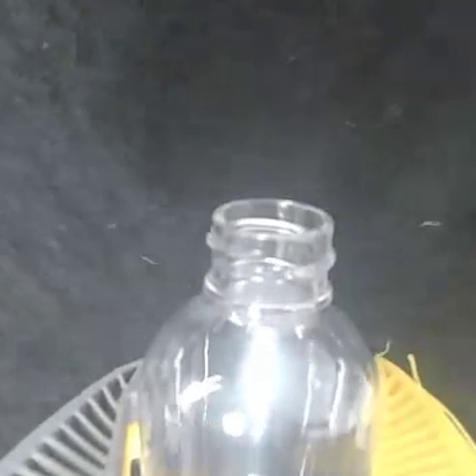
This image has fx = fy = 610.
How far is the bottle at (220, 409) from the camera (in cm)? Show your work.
Real span: about 4.2 cm
Edge pixels: (134, 409), (370, 409)
Span in the image = 370 - 134 = 236 px
Depth = focal length * real span / span in the image = 610 * 4.2 / 236 = 10.9 cm
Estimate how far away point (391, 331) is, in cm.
18.3
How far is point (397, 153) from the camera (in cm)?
15.5
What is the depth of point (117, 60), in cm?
13.6
